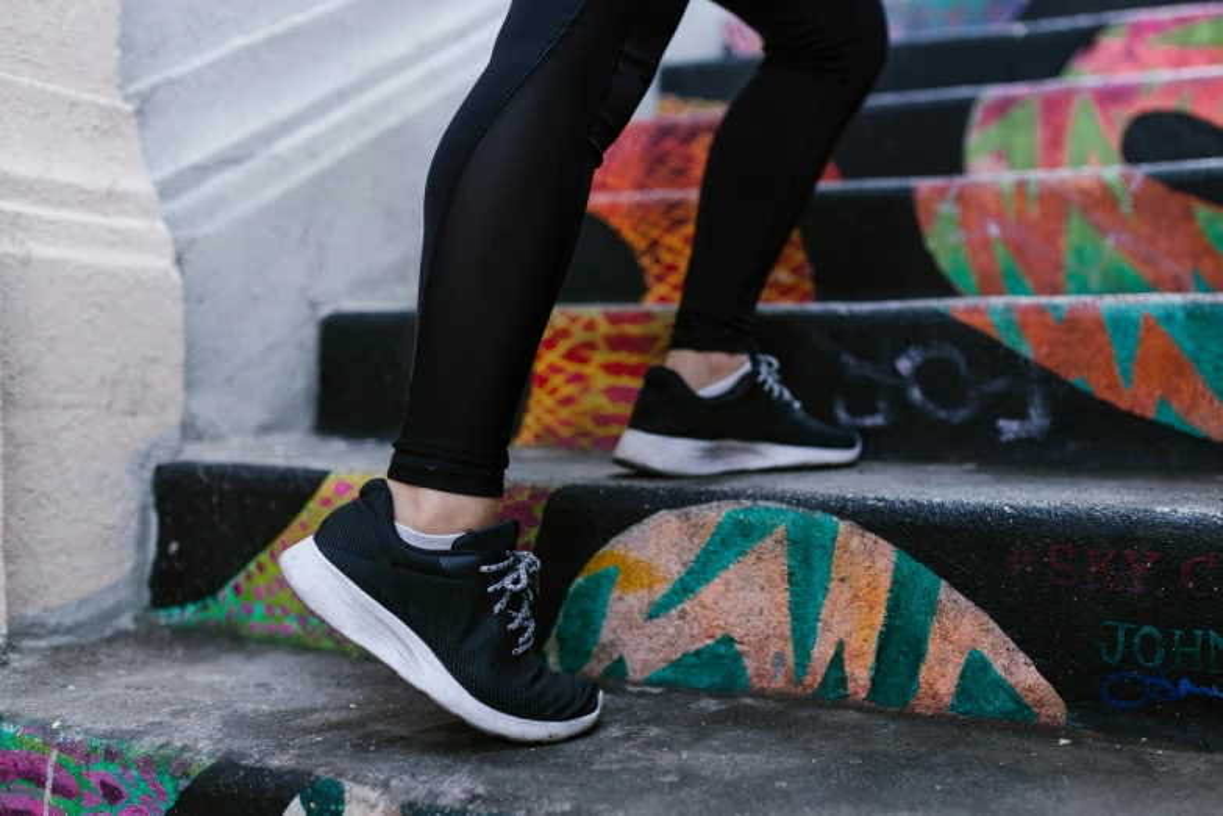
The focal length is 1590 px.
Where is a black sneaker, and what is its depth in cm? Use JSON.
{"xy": [442, 619], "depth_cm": 119.5}
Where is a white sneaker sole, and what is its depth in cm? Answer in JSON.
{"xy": [405, 646], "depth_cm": 119.7}
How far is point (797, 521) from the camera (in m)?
1.356
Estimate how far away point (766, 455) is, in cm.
152.7
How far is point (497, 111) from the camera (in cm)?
115.6
